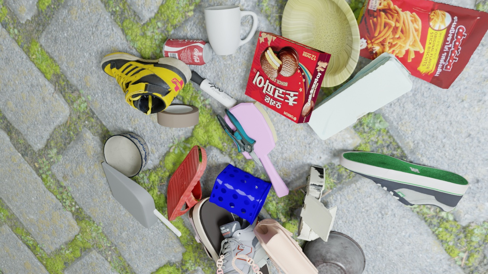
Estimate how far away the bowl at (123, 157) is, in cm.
90.0
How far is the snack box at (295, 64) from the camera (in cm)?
68.2
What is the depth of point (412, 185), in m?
0.648
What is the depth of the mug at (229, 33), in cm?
71.5
